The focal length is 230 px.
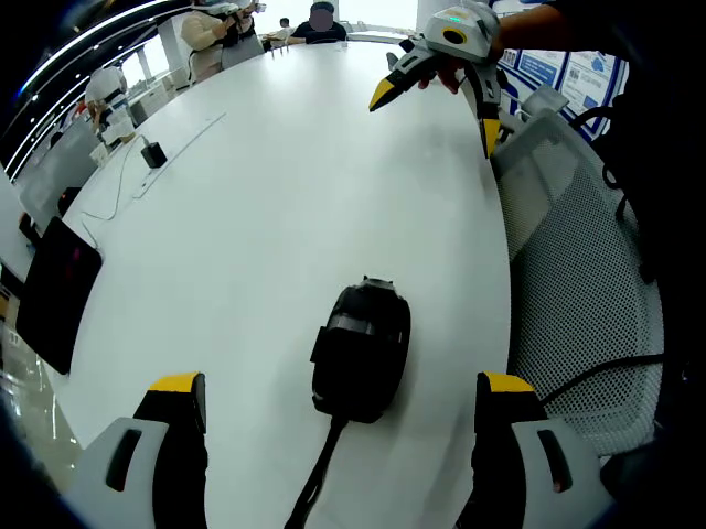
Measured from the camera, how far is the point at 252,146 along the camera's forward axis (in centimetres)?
33.8

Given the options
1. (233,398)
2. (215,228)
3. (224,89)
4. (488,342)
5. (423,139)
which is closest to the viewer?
(233,398)

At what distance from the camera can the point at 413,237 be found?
0.804 ft

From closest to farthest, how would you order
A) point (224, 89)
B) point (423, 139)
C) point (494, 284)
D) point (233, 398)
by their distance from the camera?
point (233, 398) < point (494, 284) < point (423, 139) < point (224, 89)

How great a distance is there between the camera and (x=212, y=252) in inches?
9.31

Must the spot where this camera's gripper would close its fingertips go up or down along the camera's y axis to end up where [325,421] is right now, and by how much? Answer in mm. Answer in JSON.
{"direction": "down", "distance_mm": 67}

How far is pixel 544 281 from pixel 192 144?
0.645 m

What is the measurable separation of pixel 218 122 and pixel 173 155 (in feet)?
0.436

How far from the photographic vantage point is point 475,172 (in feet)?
1.002

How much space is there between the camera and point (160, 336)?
0.614ft

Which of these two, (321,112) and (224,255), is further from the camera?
(321,112)

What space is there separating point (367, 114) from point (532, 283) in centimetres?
40.9

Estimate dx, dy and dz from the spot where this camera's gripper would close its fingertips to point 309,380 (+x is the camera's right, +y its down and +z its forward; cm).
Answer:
(-3.5, 3.6, 6.2)

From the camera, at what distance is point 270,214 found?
0.261m

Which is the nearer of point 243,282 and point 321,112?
point 243,282

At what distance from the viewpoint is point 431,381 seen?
17.7cm

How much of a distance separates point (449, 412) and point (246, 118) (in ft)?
1.977

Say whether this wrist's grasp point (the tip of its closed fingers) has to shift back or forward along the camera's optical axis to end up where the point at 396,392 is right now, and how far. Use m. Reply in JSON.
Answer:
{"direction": "forward", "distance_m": 0.058}

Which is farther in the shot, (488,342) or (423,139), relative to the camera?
(423,139)

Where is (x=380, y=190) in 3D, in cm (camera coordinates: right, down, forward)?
(4.1, -9.7, 27.8)

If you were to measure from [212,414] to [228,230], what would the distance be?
8.00 inches

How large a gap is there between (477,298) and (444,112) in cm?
44.5

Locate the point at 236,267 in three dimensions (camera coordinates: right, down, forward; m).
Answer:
(-0.117, -0.001, 0.228)

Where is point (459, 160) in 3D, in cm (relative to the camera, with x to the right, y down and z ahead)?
(18.2, -17.5, 31.9)

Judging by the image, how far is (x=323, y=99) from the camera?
0.430 m

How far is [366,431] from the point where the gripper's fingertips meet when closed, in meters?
0.087

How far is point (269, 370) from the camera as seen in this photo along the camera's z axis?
0.591ft
